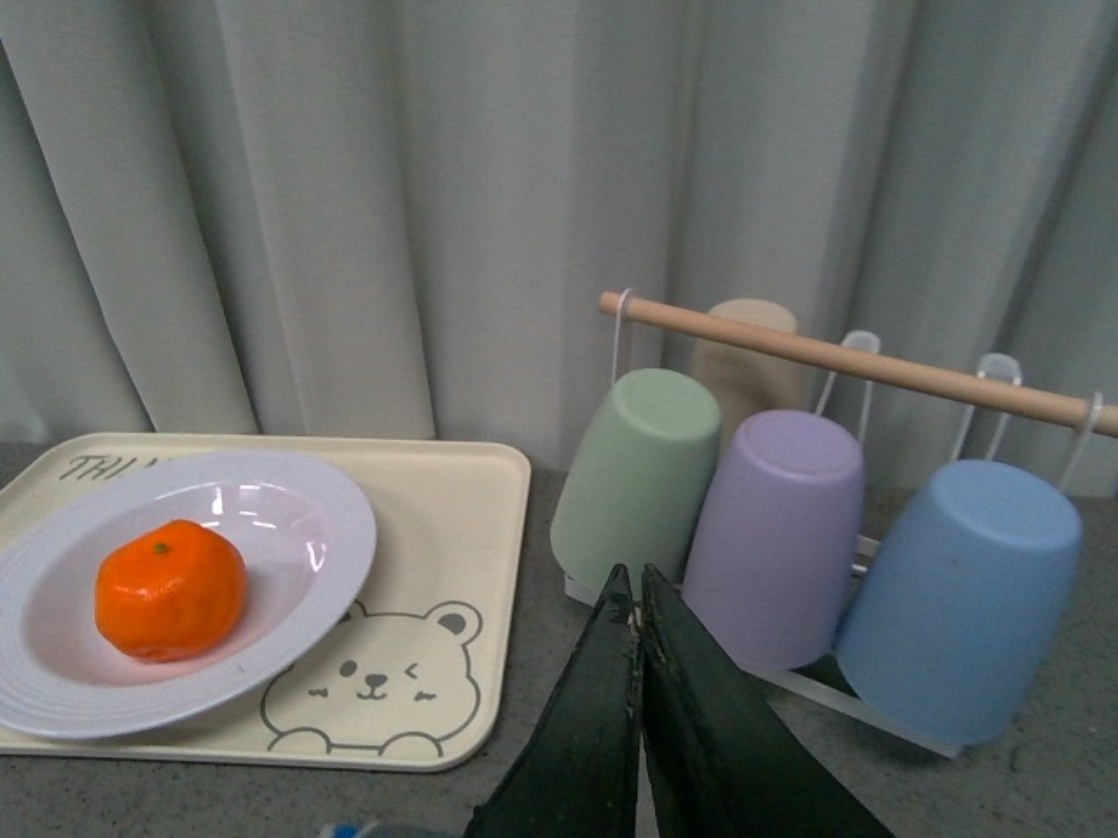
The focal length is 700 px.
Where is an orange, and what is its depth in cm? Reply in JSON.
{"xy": [168, 597], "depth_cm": 36.0}
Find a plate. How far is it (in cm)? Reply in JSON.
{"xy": [301, 522], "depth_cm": 47.4}
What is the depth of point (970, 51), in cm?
40.4
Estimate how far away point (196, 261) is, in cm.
47.6
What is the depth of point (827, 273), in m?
0.453
